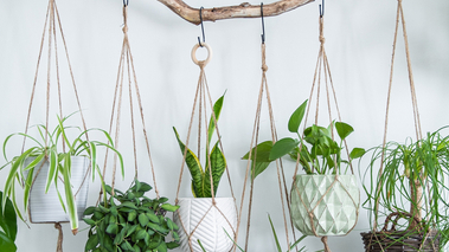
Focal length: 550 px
Query: Do you know how wide the white textured planter @ (x=325, y=204) is? I need it in cm. Roughly is fine.
Result: 14 centimeters
Query: how far the white textured planter @ (x=325, y=204) from the macrame plant hanger @ (x=339, y=180)
I need it in cm. Roughly is fine.
Result: 6 centimeters
